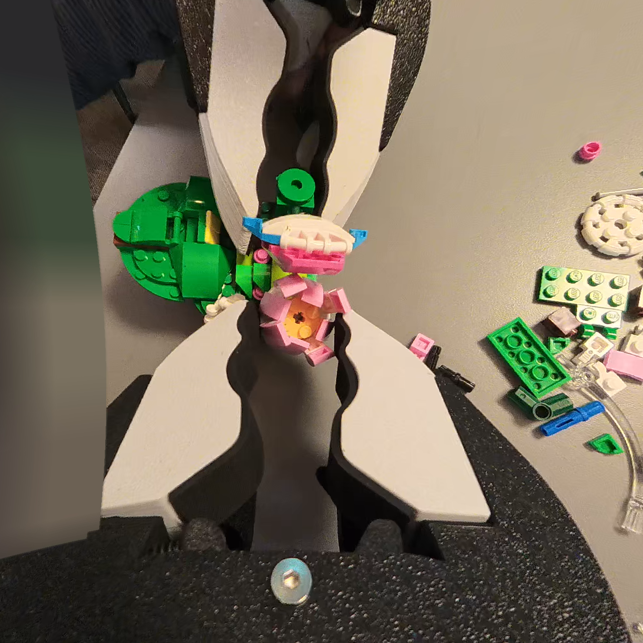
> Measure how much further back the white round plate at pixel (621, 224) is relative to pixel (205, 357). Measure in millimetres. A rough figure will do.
74
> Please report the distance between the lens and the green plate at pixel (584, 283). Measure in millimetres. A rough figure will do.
162
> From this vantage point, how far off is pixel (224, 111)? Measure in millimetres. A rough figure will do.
133
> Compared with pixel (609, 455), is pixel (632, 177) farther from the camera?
yes
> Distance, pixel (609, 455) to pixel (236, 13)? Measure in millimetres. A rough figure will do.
216
